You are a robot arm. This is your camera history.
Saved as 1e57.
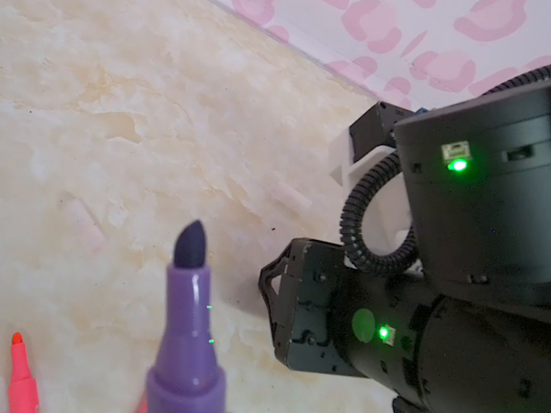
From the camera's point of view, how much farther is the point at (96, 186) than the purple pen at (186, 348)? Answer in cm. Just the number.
21.2

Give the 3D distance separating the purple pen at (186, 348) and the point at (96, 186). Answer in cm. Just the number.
24.6

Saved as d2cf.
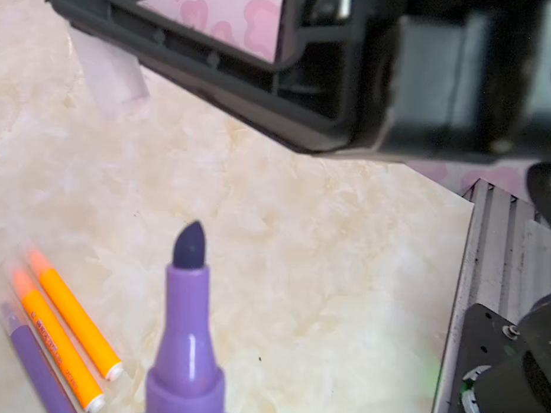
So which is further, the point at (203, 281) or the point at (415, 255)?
point at (415, 255)

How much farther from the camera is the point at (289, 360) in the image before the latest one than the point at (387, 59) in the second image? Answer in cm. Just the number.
14.6

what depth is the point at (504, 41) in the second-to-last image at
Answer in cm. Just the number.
52.9

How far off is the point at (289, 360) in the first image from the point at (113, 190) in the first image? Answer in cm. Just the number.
17.1

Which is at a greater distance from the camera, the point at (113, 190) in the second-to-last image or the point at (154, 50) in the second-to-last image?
point at (154, 50) in the second-to-last image

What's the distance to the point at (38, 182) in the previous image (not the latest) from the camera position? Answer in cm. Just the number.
25.4

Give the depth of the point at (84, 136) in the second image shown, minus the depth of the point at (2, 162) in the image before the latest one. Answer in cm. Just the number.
16.4

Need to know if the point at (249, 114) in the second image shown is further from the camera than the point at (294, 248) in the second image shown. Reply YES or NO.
NO

